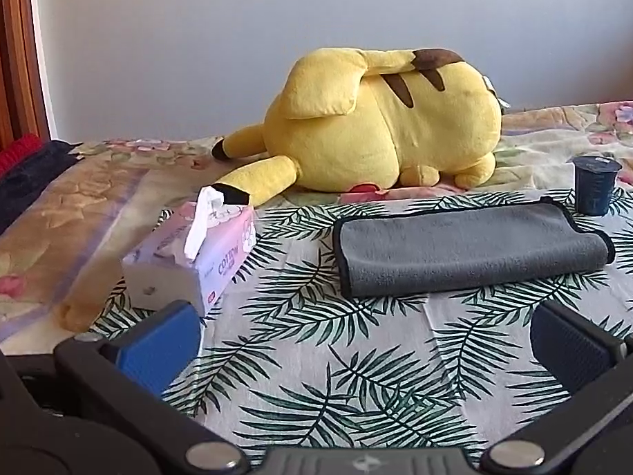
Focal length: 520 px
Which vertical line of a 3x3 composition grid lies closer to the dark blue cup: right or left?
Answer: right
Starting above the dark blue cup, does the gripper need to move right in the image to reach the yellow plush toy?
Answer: no
